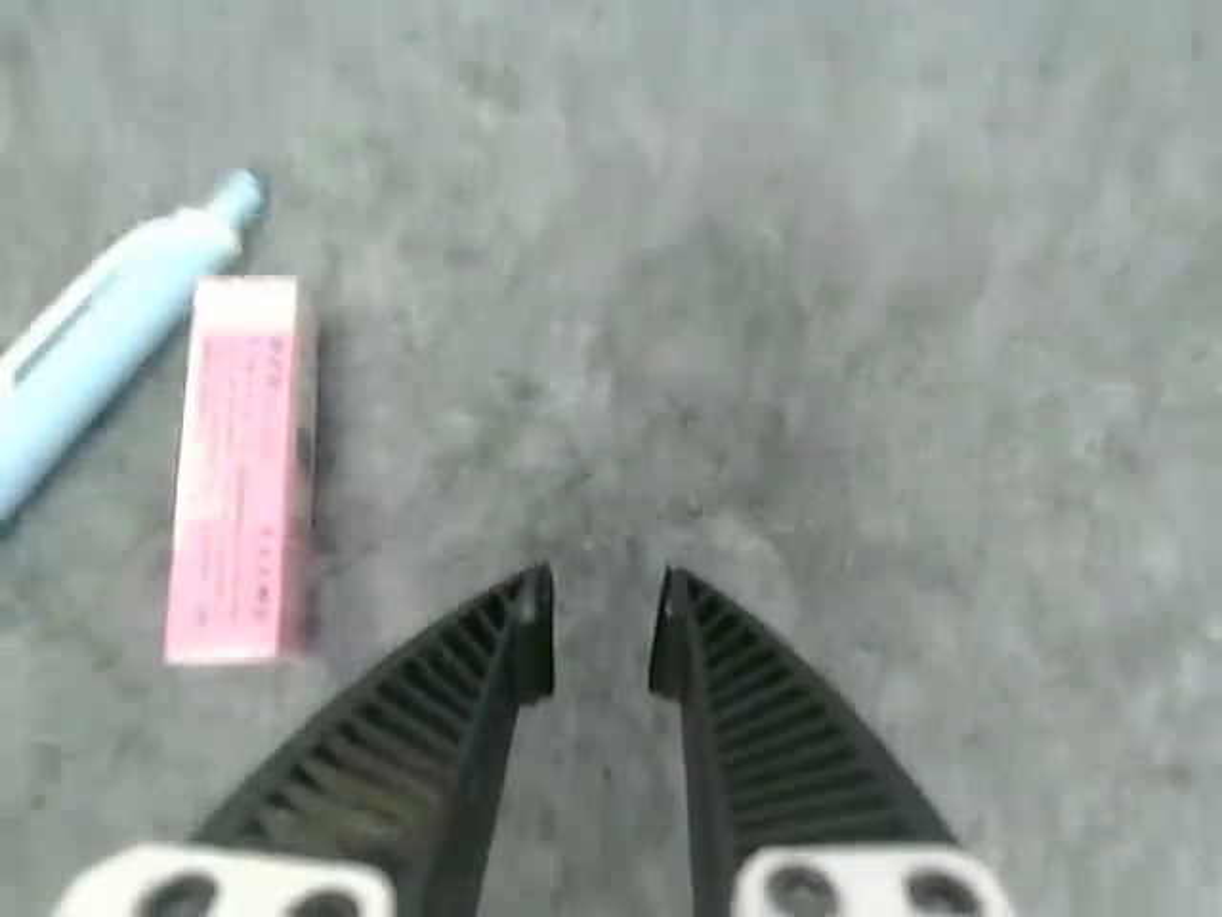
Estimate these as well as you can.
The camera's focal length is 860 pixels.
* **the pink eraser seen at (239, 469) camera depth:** 12.9 cm
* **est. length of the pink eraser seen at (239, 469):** 6.0 cm
